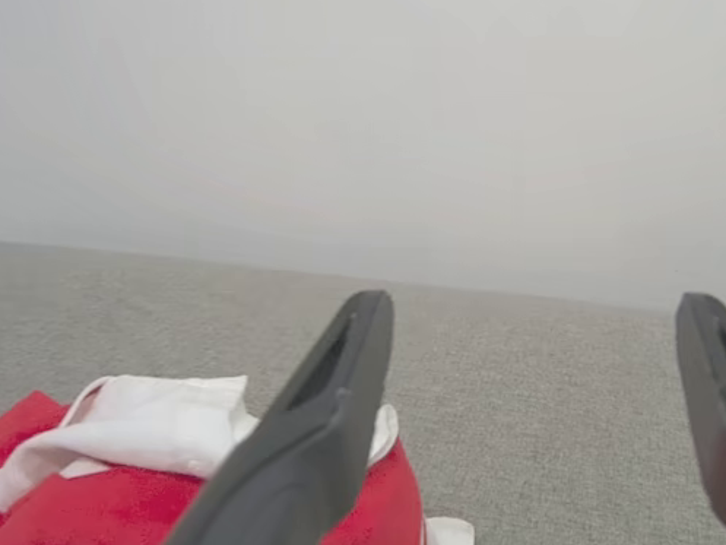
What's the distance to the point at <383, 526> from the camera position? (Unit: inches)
~8.2 inches
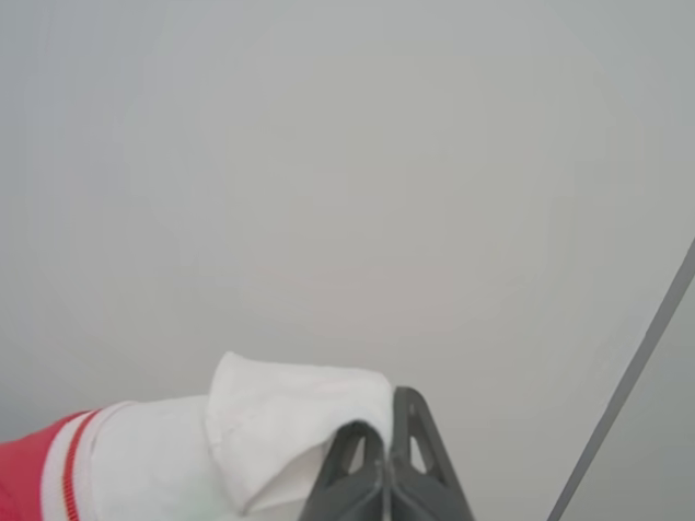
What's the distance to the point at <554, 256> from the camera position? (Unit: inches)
~18.7 inches
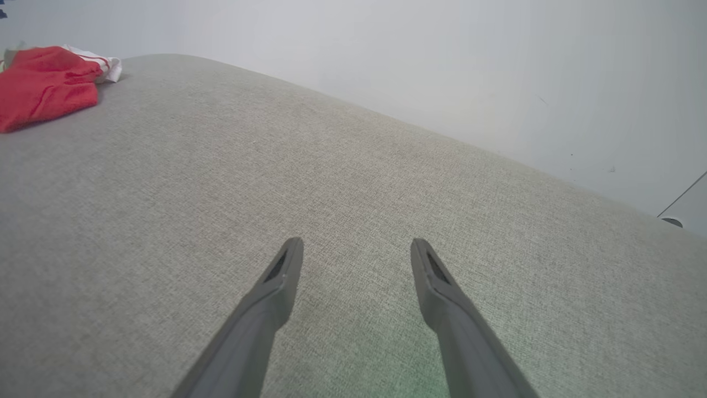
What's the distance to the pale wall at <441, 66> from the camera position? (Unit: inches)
~18.3 inches
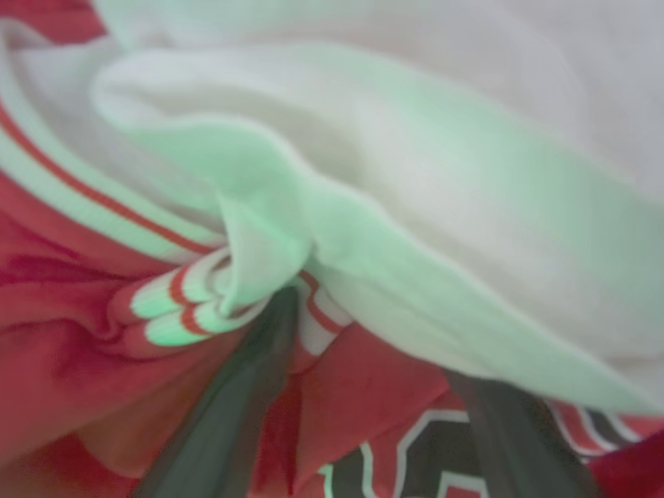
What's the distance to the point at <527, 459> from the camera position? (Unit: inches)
~2.2 inches
